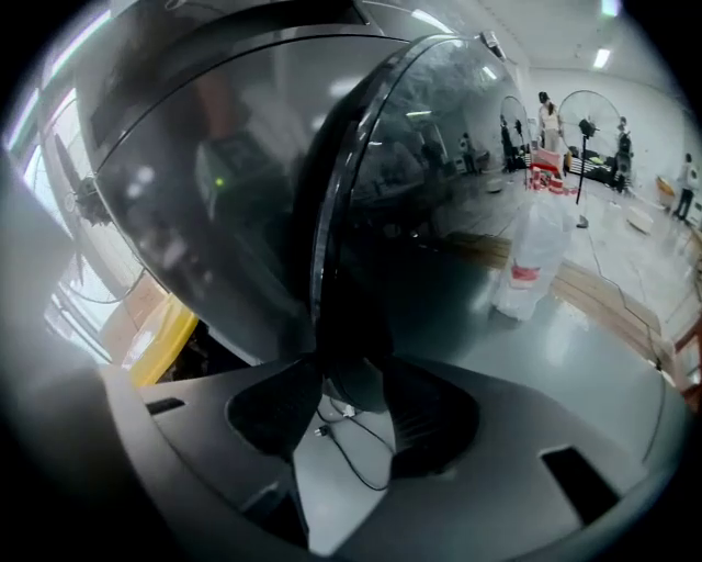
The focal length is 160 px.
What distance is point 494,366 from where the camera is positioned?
400 millimetres

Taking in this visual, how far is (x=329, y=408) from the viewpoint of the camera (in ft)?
1.685

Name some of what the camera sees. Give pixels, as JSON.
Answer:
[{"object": "round dark glass door", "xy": [363, 221]}]
